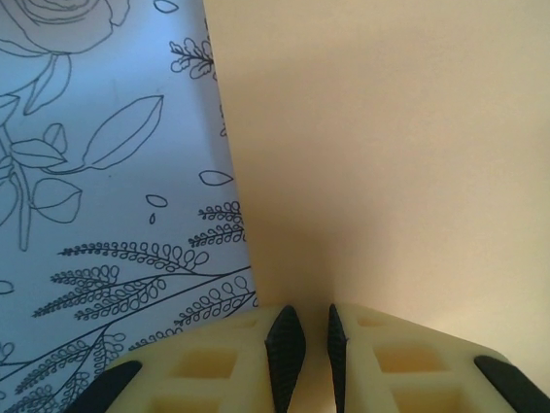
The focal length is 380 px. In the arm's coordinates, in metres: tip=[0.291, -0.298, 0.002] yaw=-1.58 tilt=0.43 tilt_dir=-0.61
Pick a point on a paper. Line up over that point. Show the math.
Paper: at (115, 238)
Going straight down, the gripper lands at: (306, 318)
Offset right in the picture: about -0.042 m
Offset up in the picture: about 0.024 m
Picture right, in the arm's axes = (cos(yaw), sin(yaw)) = (cos(-1.58), sin(-1.58)) = (-0.009, -1.000)
Picture up, in the arm's axes = (-sin(yaw), cos(yaw)) = (1.000, -0.009)
Move = offset right * picture right + offset up * picture up = -0.042 * (-0.009, -1.000) + 0.024 * (1.000, -0.009) = (0.024, 0.042) m
Goal = tip + move = (0.291, -0.298) + (0.024, 0.042) = (0.315, -0.256) m
Distance to move = sqrt(0.024^2 + 0.042^2) = 0.048 m
Lined up before moving (within 0.02 m)? 0.048 >= 0.02, so no
